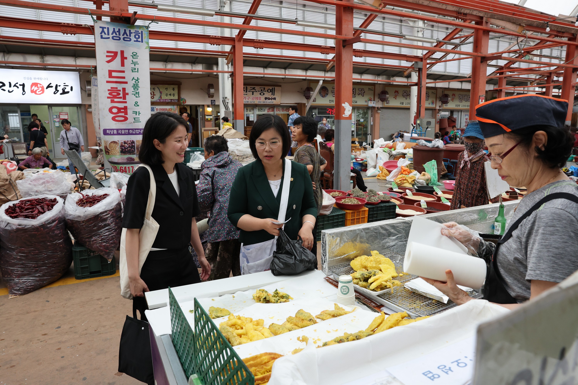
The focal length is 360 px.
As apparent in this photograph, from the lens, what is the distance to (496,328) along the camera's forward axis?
1.05ft

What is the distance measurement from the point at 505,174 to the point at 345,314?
843 mm

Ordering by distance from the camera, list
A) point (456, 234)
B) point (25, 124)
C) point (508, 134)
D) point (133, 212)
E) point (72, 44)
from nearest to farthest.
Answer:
1. point (508, 134)
2. point (456, 234)
3. point (133, 212)
4. point (72, 44)
5. point (25, 124)

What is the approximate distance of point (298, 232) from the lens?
2398 mm

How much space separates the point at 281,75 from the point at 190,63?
13.3 feet

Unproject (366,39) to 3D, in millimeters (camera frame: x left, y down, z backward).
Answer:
(-1606, -3178, -7418)

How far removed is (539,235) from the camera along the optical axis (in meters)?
1.08

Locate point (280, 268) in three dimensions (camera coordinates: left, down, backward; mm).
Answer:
(50, 431, -2031)

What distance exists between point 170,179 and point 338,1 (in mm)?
5798

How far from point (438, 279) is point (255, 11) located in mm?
8039

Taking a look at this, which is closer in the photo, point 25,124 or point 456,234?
point 456,234

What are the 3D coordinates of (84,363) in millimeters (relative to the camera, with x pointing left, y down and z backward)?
(1533, 1286, -2672)

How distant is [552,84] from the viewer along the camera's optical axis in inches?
692

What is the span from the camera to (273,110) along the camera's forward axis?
1942 centimetres

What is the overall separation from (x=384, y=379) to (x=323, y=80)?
19475mm

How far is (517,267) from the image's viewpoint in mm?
1223

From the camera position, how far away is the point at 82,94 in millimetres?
15312

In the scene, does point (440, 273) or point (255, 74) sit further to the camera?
point (255, 74)

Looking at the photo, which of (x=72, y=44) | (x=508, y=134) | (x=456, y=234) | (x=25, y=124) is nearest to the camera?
(x=508, y=134)

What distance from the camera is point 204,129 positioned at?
12.0 meters

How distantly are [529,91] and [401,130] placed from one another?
9.65 meters

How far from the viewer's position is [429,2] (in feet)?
25.2

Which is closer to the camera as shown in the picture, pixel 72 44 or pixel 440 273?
pixel 440 273
